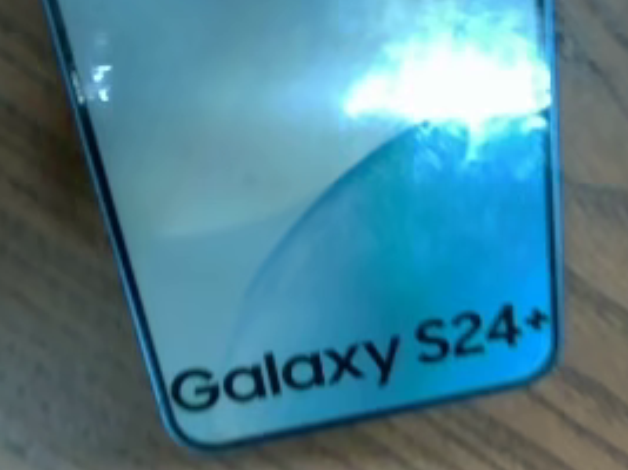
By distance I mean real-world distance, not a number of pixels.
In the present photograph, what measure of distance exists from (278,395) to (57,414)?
4.4 cm

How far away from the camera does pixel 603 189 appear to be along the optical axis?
0.145m

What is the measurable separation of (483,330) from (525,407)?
0.029 m

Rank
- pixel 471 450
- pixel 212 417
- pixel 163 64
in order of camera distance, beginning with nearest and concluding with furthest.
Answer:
pixel 163 64
pixel 212 417
pixel 471 450

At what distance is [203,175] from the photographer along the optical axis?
0.124 metres

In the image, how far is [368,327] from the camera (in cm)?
13.6

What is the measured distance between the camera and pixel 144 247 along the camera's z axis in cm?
12.7

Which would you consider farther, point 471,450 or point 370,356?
point 471,450

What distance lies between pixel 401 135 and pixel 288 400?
2.04 inches

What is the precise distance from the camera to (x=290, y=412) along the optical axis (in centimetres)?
14.0

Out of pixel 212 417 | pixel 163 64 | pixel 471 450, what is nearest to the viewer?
pixel 163 64

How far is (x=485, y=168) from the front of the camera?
0.129m

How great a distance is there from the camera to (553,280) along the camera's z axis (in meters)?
0.138

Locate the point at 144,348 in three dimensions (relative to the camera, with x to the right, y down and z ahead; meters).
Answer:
(-0.030, 0.020, 0.133)

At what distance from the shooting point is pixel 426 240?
132 mm

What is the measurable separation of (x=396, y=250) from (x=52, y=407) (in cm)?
7.2

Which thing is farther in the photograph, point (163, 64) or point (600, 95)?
point (600, 95)

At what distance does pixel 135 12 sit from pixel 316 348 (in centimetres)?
6.3

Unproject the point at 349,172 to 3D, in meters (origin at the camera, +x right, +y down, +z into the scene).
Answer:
(0.006, -0.010, 0.127)

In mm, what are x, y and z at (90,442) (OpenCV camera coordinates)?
(-44, 41, 146)

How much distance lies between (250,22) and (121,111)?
24 mm

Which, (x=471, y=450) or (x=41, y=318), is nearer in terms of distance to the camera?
(x=41, y=318)

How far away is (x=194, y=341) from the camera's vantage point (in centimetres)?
13.3
